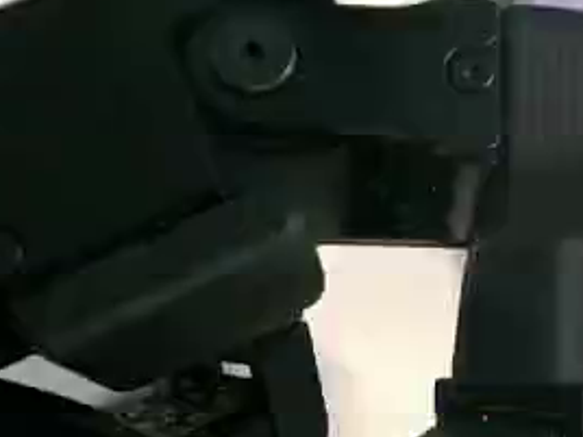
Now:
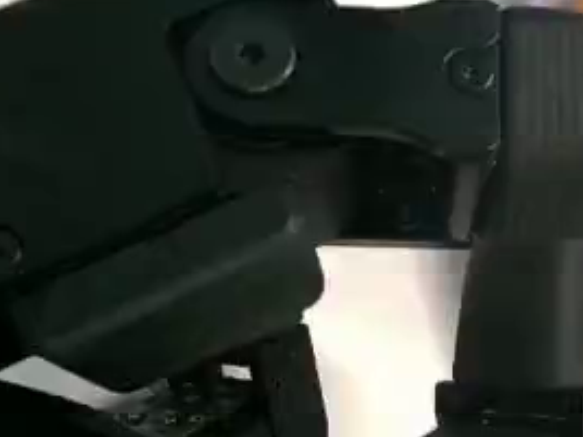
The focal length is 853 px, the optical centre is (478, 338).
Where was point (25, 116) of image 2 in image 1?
on the gripper
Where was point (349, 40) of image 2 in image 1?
on the gripper
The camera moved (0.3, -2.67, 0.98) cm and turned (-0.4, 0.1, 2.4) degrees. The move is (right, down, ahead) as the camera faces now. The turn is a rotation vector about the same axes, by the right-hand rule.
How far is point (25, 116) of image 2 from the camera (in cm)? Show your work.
In image 1: it moves with the camera, so can't triangulate
Estimated depth ≈ 6.7 cm
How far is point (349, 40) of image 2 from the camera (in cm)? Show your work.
In image 1: it moves with the camera, so can't triangulate
Estimated depth ≈ 7.5 cm
